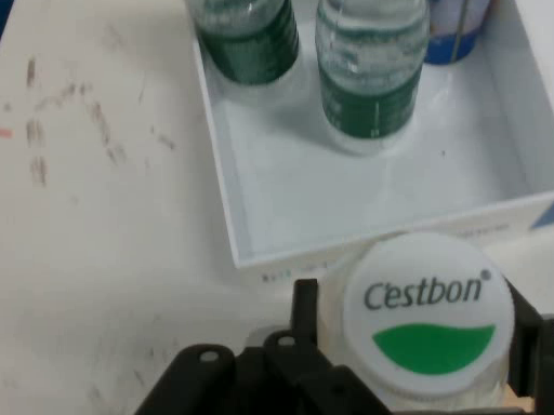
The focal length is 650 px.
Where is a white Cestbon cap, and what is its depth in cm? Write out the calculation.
Position in the image: (426, 316)
Endpoints: (318, 322), (514, 322)
Size in pixels = 514 − 318 = 196 px
Actual size ≈ 4.6 cm
Depth = focal length × actual size / size in pixels = 650 × 4.6 / 196 = 15.3 cm
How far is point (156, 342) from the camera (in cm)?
43.2
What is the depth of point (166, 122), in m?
0.48
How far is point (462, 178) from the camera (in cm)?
44.3
